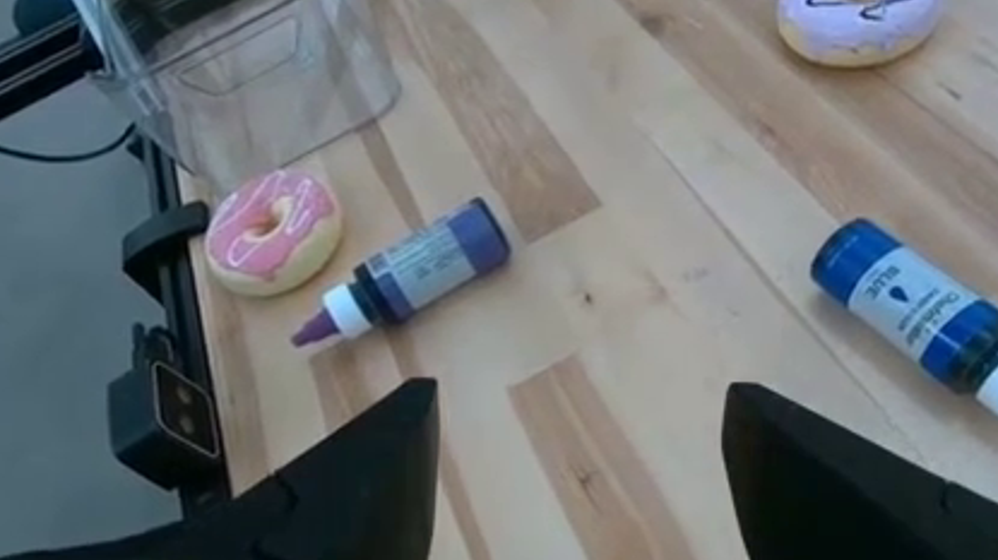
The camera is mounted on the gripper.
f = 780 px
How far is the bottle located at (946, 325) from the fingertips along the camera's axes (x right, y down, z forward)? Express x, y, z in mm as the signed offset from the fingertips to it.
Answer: 154, -2, 183
